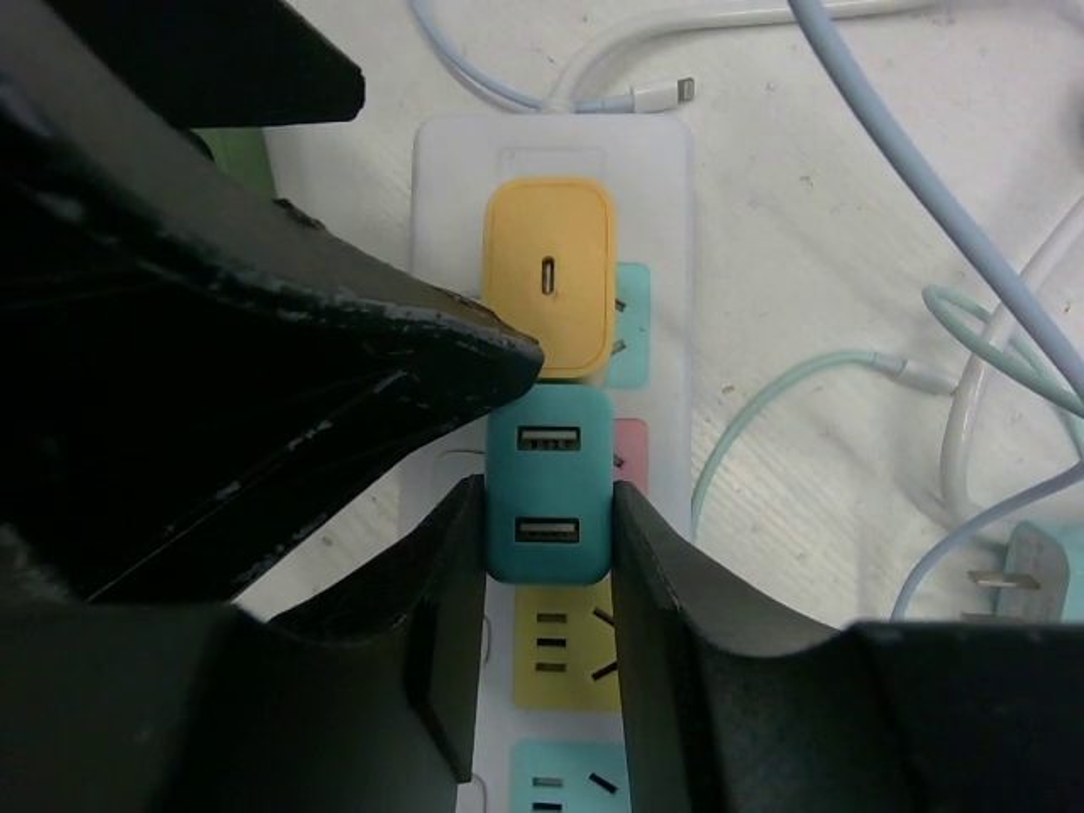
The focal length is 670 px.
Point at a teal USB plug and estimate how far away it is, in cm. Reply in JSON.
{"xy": [551, 439], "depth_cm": 13.4}
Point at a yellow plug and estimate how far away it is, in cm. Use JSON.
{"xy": [551, 244], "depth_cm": 13.7}
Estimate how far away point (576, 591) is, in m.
0.171
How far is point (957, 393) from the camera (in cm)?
18.6
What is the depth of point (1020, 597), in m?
0.176
